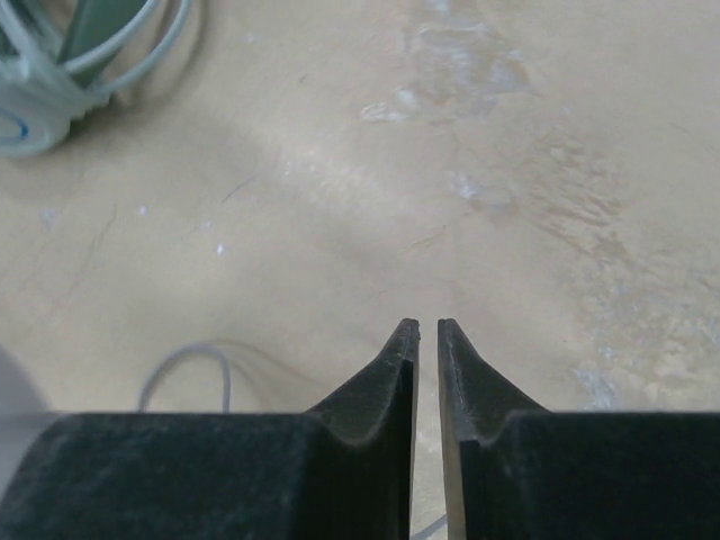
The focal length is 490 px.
### Would moving the gripper 0.1 metres in its pointing direction leave it still before the white-and-grey headset? Answer yes or no.
yes

### In this wrist-cam shot, is the white-and-grey headset right of the fingers? Answer yes or no.
no

